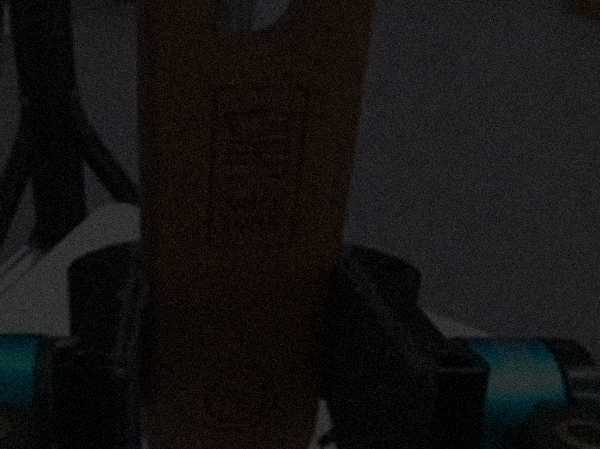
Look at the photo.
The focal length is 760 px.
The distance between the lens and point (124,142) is 6.4 ft.
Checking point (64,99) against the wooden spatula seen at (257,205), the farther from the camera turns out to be point (64,99).
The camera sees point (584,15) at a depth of 9.4 ft.
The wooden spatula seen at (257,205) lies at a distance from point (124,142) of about 6.3 ft.
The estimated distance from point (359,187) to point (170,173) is 5.9 ft.
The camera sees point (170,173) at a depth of 0.3 ft.
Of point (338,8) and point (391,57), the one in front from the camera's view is point (338,8).
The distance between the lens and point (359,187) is 6.2 ft.
